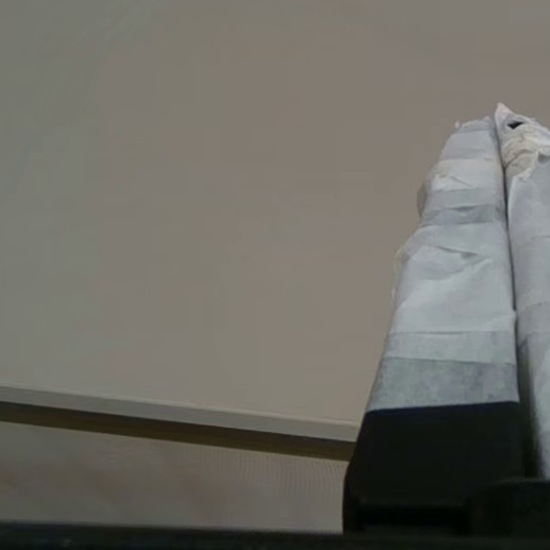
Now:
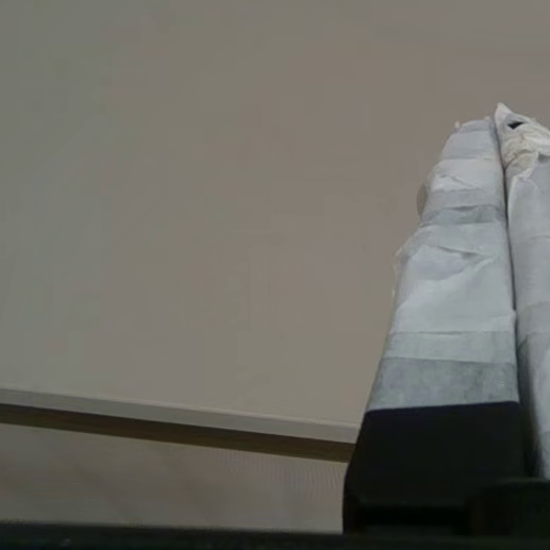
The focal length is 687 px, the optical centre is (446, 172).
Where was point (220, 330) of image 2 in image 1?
[222, 329]
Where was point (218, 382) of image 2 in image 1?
[220, 381]
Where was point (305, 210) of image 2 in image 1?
[306, 210]
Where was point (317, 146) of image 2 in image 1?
[318, 146]
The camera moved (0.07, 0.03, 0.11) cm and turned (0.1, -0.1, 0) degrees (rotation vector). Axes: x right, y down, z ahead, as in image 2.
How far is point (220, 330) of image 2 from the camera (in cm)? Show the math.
Match in image 1: (222, 329)
Lens distortion: small
With the camera's turn undone = (222, 329) rotated by (-0.1, 0.1, 0) degrees = (223, 330)
Parallax in x = 223 - 220 = 3 px, too small to triangulate
Depth ≈ 24.1 cm
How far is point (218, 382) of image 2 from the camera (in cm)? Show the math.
Match in image 1: (220, 381)
Lens distortion: small
With the camera's turn undone = (220, 381) rotated by (-0.1, 0.1, 0) degrees = (221, 382)
Parallax in x = 221 - 218 = 3 px, too small to triangulate
Depth ≈ 23.0 cm
